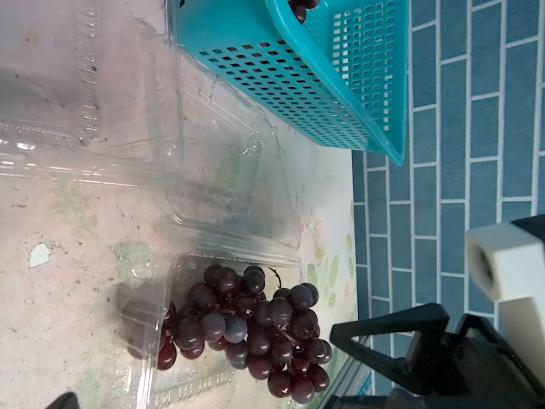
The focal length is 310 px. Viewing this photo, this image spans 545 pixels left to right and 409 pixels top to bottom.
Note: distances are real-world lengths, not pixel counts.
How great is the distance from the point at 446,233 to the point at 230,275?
50.5 cm

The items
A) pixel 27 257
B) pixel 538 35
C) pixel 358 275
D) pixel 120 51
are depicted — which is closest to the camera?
pixel 27 257

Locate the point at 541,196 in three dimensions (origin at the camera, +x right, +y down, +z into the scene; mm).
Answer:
(405, -10, 533)

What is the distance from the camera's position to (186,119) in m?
0.24

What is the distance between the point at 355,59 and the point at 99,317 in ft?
1.44

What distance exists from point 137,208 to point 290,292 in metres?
0.13

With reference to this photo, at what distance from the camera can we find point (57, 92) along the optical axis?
15.8cm

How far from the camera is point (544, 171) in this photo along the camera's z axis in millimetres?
528

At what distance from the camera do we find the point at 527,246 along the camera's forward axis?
0.16 meters

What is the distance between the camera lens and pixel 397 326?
9.04 inches

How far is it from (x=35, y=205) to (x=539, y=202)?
655 mm

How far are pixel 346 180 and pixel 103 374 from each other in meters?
0.47

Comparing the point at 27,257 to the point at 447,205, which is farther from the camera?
the point at 447,205

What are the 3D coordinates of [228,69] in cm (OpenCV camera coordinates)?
(-3.8, -10.1, 25.2)

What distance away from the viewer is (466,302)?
0.60 m

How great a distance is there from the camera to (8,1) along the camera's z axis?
14.0 centimetres

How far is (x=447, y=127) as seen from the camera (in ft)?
1.91

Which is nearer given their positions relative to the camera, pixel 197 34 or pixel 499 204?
pixel 197 34

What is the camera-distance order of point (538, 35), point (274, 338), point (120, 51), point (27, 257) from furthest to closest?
1. point (538, 35)
2. point (274, 338)
3. point (120, 51)
4. point (27, 257)

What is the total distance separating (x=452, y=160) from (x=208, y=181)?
19.16 inches

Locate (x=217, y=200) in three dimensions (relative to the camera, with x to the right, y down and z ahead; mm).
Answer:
(-50, -3, 271)

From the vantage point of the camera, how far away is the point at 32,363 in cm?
14.3

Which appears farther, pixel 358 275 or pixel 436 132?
pixel 358 275
